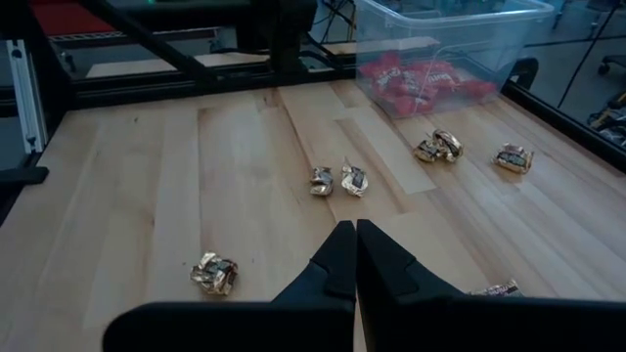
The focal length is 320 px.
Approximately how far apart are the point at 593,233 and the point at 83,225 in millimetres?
534

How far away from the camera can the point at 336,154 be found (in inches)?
16.76

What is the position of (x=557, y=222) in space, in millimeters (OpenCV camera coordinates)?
(263, 49, 343)

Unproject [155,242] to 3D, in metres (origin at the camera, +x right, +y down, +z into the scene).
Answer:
(-0.159, 0.064, 0.312)

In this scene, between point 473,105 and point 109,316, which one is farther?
point 473,105

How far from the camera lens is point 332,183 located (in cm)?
36.3

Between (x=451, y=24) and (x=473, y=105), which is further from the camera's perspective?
(x=473, y=105)

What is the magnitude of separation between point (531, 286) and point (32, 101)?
62.2 centimetres

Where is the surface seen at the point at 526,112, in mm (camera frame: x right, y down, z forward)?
(347, -107, 517)

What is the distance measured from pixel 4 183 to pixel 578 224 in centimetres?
64.1

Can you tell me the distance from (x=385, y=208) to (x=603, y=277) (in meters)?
0.21

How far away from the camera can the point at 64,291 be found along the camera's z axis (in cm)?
27.1

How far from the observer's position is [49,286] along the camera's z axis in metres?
0.28

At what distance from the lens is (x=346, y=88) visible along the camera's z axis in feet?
1.87

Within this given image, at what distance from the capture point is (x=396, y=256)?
75 millimetres

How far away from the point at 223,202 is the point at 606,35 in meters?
4.44

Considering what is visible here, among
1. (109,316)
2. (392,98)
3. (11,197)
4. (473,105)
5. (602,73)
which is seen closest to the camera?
(109,316)

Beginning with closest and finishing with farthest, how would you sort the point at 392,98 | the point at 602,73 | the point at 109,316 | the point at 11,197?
the point at 109,316
the point at 11,197
the point at 392,98
the point at 602,73

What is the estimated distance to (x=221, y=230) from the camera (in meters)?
0.33

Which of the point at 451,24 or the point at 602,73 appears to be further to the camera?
the point at 602,73

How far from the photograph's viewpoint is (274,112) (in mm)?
501

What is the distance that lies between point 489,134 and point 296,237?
0.34 meters

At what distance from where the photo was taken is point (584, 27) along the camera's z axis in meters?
3.39
